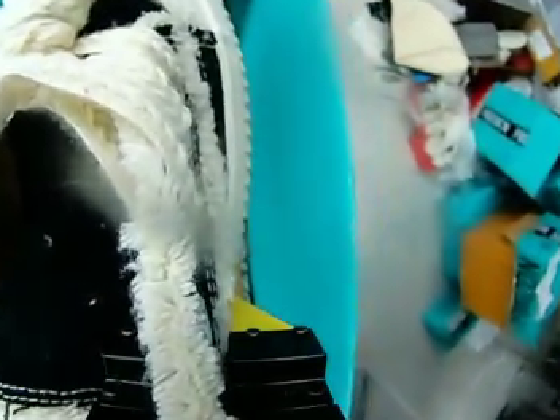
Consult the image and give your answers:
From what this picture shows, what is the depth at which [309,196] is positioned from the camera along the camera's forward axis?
0.18 metres

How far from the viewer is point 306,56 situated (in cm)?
15.0

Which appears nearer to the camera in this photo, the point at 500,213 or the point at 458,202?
the point at 500,213

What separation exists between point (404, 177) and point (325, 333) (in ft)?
3.81

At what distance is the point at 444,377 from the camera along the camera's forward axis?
1.60 metres

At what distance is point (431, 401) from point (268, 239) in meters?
2.02

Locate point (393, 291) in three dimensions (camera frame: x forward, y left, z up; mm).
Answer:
(1323, -481, -343)

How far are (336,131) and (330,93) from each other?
0.02 metres

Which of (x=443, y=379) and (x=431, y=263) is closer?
(x=431, y=263)

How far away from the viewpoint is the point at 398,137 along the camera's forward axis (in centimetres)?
119.7

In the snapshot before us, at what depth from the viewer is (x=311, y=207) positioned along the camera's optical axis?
175 millimetres

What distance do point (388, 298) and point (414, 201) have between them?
1.324ft

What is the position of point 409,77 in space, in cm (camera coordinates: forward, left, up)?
(110.3, -49.4, 46.4)

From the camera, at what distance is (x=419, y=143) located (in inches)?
47.06

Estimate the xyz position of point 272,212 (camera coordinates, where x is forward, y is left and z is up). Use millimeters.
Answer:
(221, 5, -2)

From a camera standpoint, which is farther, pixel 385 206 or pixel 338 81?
pixel 385 206

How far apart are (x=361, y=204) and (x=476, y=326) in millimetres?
1134

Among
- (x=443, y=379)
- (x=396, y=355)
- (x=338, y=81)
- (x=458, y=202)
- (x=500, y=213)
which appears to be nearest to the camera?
(x=338, y=81)

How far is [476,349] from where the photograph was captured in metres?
1.66

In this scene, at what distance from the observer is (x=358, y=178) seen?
1169mm

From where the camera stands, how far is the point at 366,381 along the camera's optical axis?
1.28 meters

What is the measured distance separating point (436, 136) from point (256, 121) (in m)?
1.14

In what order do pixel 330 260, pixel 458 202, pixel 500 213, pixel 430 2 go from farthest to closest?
pixel 458 202 > pixel 500 213 > pixel 430 2 > pixel 330 260
